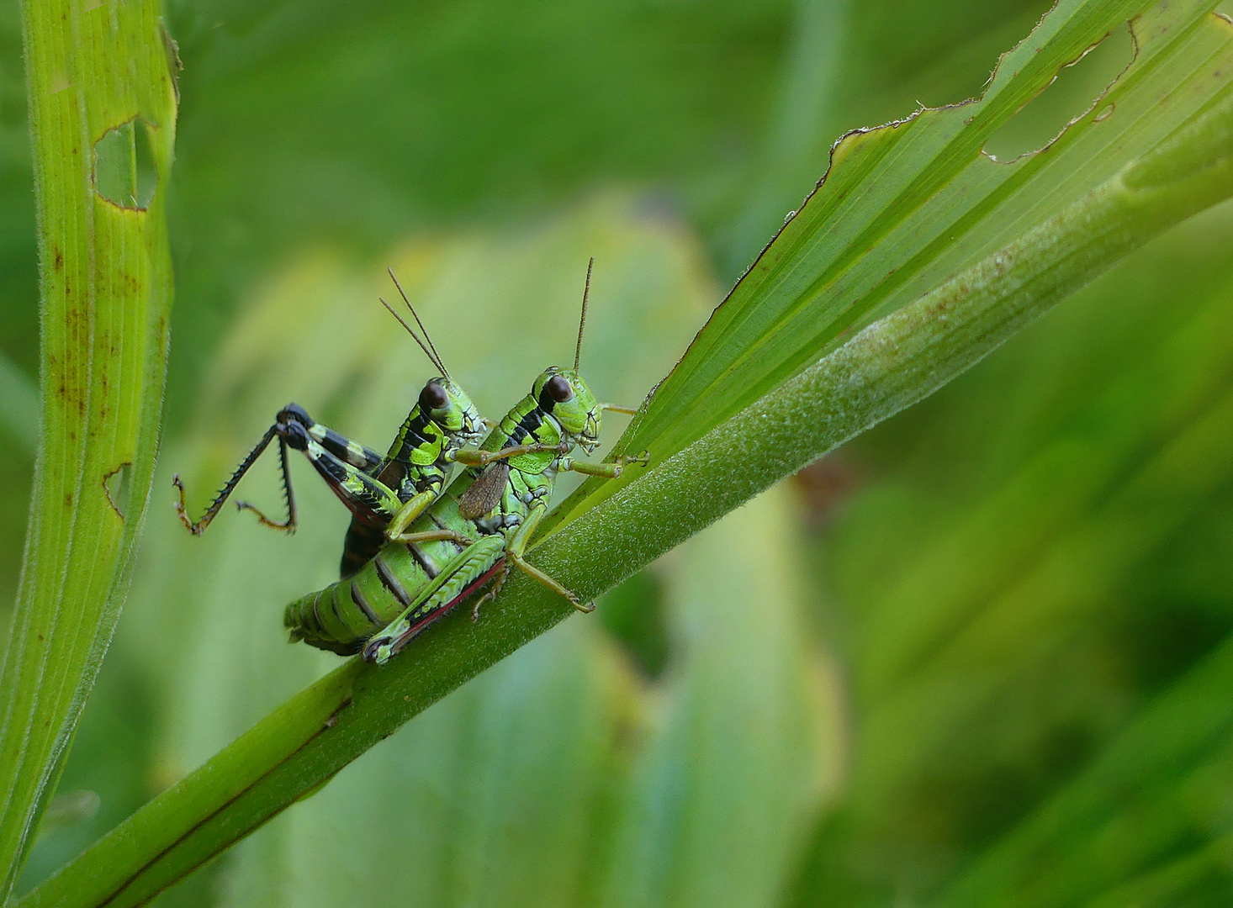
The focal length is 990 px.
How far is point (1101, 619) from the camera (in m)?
0.088
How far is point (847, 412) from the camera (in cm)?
4.4
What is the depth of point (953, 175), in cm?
4.7
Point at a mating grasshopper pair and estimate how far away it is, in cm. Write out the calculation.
Position in the image: (422, 514)
Edge pixels: (285, 614), (621, 407)
Apparent size = sqrt((621 - 285)^2 + (614 - 407)^2) = 395 px
Real size: about 2.8 cm
Distance from the camera = focal length * real size / apparent size = 990 * 2.8 / 395 = 7.0 cm
